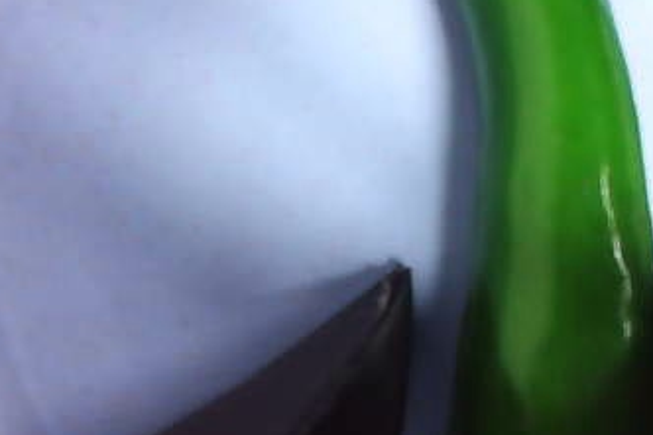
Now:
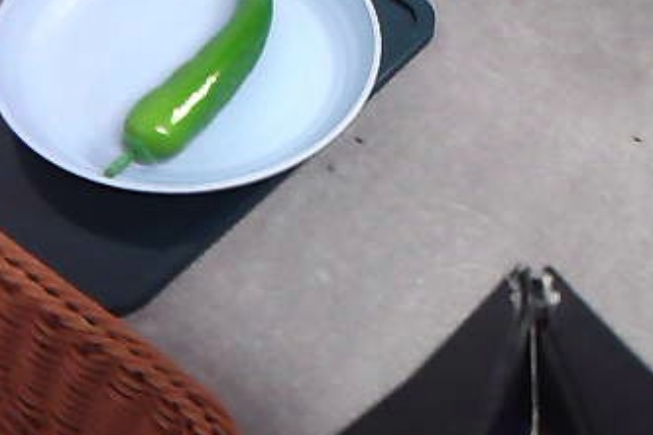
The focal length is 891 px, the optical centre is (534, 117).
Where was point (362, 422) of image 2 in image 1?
on the gripper
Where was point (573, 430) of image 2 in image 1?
on the gripper
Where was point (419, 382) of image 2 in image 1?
on the gripper
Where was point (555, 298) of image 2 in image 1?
on the gripper
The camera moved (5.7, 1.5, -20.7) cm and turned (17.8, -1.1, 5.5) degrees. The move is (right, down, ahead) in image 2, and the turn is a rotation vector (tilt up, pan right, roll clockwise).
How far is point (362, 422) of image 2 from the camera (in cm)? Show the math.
Same point in image 1: it moves with the camera, so can't triangulate
Estimated depth ≈ 8.8 cm
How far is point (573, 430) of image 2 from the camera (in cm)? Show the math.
Same point in image 1: it moves with the camera, so can't triangulate
Estimated depth ≈ 9.0 cm
